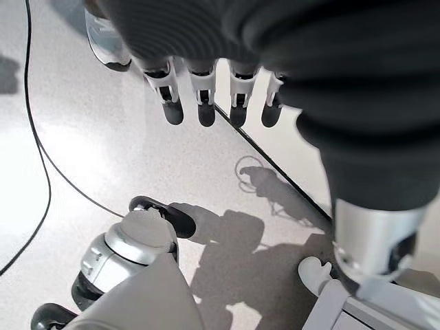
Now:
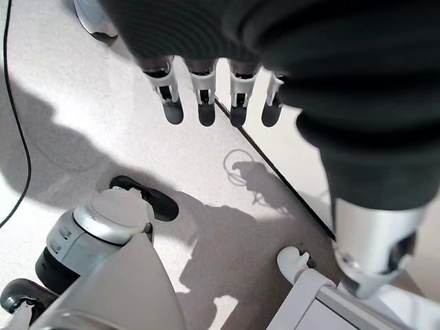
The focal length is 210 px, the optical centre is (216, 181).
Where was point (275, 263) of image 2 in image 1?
[296, 275]
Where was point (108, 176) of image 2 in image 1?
[127, 197]
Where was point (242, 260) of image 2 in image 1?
[262, 273]
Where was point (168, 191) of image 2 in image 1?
[184, 207]
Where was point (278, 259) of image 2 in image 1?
[299, 270]
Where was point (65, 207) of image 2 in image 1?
[88, 231]
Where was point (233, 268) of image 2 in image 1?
[254, 282]
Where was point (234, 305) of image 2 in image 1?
[258, 320]
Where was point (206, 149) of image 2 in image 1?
[218, 164]
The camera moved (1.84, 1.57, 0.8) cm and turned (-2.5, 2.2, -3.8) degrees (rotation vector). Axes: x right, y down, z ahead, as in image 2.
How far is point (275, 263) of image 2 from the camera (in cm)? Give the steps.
Match in image 1: (296, 275)
Lens distortion: small
Corrected for the turn = (296, 275) rotated by (2.5, -2.2, 3.8) degrees = (280, 268)
Parallax in x = 280 - 275 = 5 px, too small to triangulate
Depth ≈ 72.0 cm
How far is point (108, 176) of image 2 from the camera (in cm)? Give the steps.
Match in image 1: (127, 197)
Lens distortion: small
Corrected for the turn = (127, 197) rotated by (2.5, -2.2, 3.8) degrees = (117, 182)
Parallax in x = 117 - 108 = 9 px, too small to triangulate
Depth ≈ 59.1 cm
